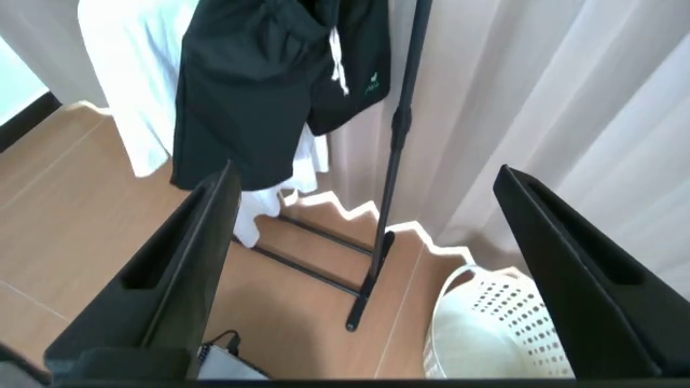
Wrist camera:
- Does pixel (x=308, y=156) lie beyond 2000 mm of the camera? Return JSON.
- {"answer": false}
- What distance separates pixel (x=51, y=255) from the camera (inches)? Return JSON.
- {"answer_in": 51}
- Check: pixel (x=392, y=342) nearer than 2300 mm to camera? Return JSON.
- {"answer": true}
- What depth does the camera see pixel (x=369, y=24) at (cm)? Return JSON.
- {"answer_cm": 68}
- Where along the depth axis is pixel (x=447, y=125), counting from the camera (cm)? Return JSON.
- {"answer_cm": 93}
